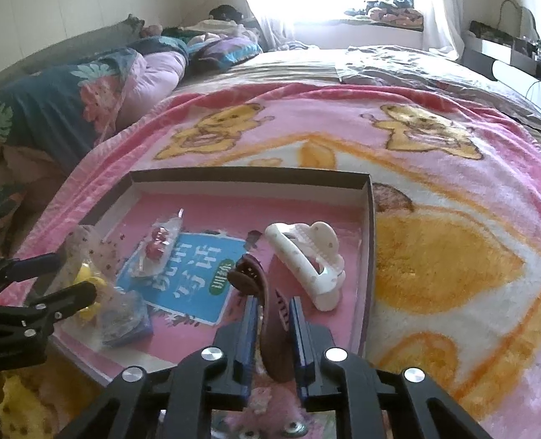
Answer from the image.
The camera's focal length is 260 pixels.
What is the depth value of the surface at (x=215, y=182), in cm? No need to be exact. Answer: 28 cm
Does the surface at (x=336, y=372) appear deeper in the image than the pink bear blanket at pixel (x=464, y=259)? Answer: no
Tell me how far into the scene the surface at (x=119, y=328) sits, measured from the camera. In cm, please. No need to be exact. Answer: 15 cm
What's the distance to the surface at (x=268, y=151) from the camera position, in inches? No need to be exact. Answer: 14 in
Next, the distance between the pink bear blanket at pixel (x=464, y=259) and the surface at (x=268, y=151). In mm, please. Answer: 276 mm
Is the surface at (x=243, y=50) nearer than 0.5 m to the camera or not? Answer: no
